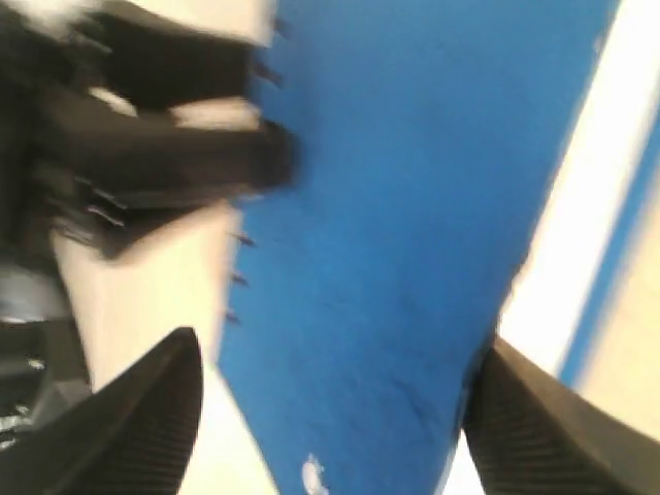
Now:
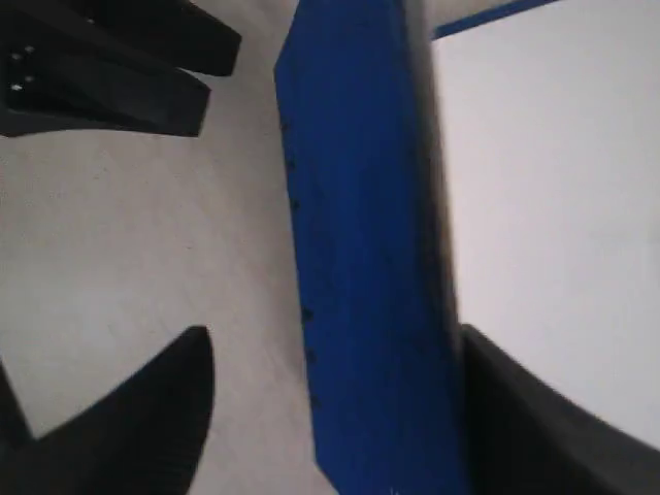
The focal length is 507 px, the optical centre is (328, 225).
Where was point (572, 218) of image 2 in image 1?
out of view
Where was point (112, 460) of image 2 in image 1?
on the gripper
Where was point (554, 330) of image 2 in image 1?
out of view
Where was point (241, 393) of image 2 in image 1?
out of view
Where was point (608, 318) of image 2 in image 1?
out of view
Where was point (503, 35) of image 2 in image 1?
out of view
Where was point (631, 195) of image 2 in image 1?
out of view
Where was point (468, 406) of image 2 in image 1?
on the gripper
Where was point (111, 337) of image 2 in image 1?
out of view
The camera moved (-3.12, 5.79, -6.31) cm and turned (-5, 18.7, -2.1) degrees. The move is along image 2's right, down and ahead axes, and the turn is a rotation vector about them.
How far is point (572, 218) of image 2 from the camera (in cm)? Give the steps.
In image 1: out of view, so can't triangulate
Depth: about 20.1 cm
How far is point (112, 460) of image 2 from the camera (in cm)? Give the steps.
In image 1: it moves with the camera, so can't triangulate
Depth: about 7.0 cm
